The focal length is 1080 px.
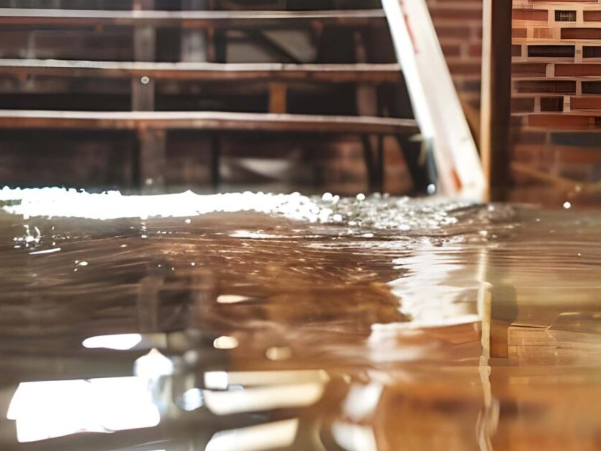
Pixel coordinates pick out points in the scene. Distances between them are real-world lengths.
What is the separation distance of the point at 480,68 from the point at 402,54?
1.72 meters

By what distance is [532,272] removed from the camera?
983mm

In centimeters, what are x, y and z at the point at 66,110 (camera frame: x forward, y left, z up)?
(389, 85, 42)

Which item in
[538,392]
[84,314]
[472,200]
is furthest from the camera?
[472,200]

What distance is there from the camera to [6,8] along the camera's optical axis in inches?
156

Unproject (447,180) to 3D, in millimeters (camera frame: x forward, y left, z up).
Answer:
(2688, -360, 111)

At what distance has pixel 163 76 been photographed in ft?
10.4

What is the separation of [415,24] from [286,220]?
1.56m

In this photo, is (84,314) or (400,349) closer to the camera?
(400,349)

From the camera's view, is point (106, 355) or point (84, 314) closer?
point (106, 355)

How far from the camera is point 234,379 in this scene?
500 millimetres

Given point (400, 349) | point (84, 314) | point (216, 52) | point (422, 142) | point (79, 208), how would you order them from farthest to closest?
point (216, 52) → point (422, 142) → point (79, 208) → point (84, 314) → point (400, 349)

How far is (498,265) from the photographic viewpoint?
1044 mm

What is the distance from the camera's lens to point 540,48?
481 cm

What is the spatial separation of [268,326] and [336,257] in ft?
1.45

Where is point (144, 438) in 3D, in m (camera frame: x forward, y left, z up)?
(0.39, 0.06, -0.08)

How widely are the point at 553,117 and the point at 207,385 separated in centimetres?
449

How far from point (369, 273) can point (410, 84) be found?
2070mm

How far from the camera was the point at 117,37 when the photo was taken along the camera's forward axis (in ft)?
13.5

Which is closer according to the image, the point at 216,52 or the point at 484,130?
the point at 484,130

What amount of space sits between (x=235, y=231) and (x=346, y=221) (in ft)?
0.87

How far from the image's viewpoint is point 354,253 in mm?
1150

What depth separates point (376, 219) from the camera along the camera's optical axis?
5.61 feet
